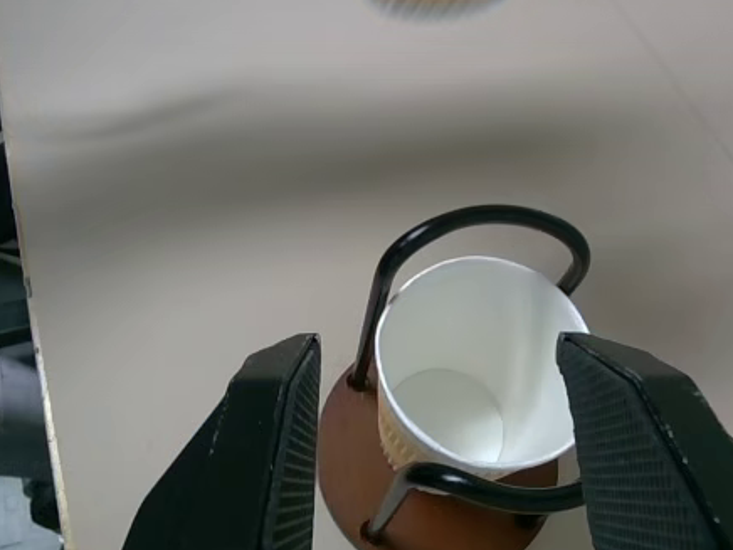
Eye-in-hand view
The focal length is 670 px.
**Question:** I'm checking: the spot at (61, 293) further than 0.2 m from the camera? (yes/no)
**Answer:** yes

